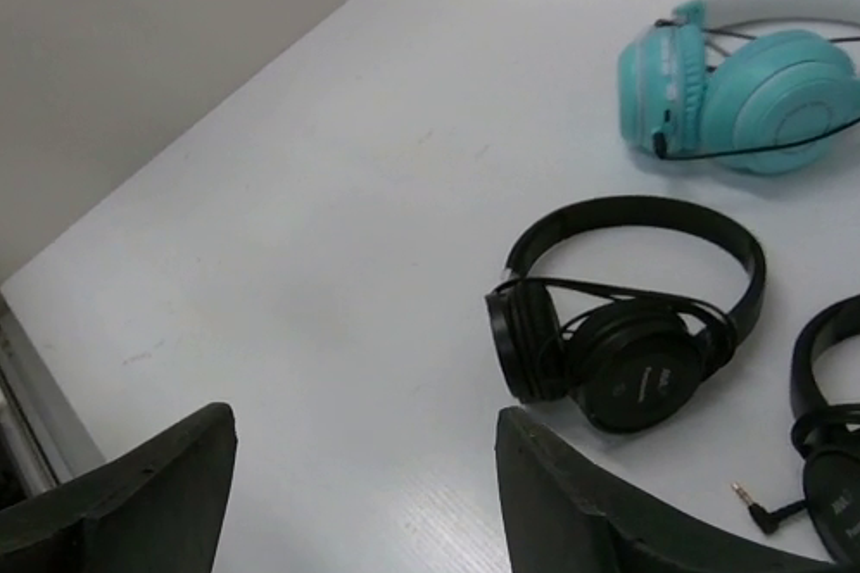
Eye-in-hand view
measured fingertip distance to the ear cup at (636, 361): 22 cm
